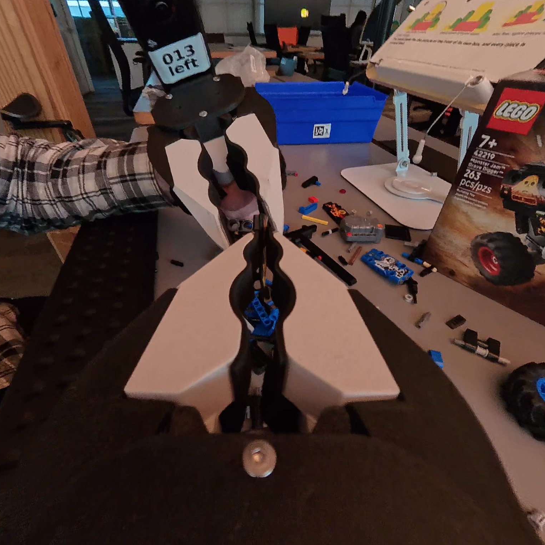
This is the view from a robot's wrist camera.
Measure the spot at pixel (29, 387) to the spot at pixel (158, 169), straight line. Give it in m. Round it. 0.18 m
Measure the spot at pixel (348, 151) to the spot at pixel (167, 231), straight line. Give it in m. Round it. 0.47 m
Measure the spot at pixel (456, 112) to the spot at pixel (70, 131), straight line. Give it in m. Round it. 2.65 m
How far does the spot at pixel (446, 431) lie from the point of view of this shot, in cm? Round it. 6 cm
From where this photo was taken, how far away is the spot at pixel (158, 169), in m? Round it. 0.19 m
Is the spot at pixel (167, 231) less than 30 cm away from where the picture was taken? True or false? false
